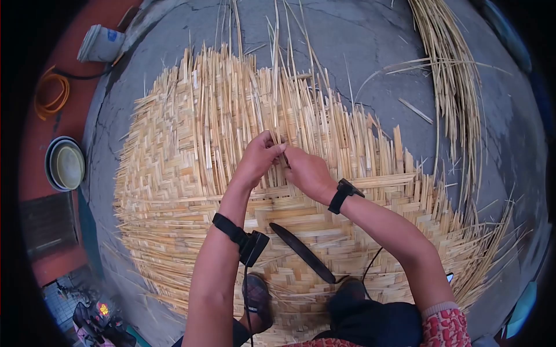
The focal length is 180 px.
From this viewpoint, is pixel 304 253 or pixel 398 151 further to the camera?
pixel 304 253

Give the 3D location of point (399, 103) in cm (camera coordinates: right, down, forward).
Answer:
(31.0, -22.5, 39.7)

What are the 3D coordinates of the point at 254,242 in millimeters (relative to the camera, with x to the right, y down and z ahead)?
(-63, 108, 305)

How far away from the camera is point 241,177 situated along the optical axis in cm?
29.9

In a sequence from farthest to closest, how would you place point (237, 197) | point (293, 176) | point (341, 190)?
point (293, 176)
point (341, 190)
point (237, 197)

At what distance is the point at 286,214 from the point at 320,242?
0.120 metres

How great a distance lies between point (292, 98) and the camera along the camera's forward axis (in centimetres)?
42.2

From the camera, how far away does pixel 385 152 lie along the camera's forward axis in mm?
388

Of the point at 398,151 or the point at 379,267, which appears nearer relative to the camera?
the point at 398,151

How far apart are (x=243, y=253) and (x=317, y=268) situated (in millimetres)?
258

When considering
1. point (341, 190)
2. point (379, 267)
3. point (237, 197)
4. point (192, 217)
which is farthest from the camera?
point (192, 217)

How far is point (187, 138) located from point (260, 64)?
331 millimetres

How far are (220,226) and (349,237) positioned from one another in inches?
13.01

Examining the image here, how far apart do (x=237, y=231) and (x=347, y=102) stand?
403mm

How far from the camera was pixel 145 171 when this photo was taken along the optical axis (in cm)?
56.0

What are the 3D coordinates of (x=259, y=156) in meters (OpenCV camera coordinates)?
(-0.056, -0.050, 0.326)

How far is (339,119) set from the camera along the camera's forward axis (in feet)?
1.321

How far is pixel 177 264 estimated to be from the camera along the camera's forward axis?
0.559 meters

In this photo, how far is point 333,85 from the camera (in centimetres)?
42.0

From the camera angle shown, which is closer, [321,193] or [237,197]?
[237,197]

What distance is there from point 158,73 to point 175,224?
2.155ft

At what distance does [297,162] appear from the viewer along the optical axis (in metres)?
0.359

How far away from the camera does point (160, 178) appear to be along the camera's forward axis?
0.540 metres
